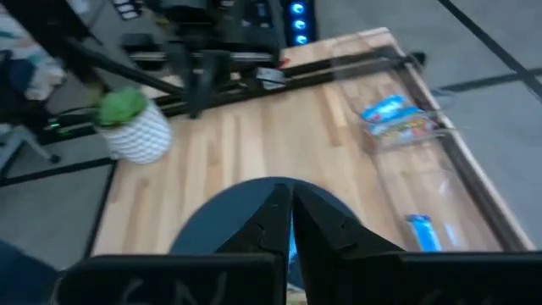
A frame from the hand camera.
What width must the gripper clear to close on the plant? Measure in centimetres.
=> From the image, the width of the plant is estimated at 10.0cm.
Find the distance between the plant and the camera. Measure in centimetres.
=> From the lens, the plant is about 57.2cm away.
